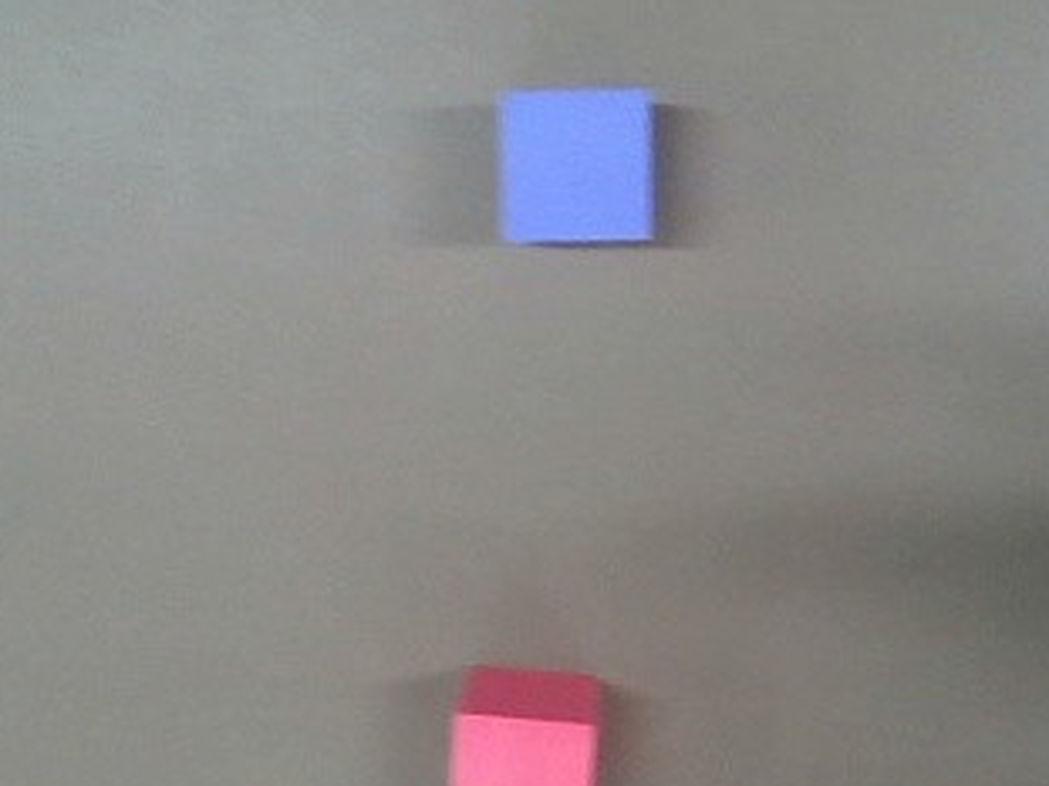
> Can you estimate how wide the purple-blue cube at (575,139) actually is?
Around 62 millimetres
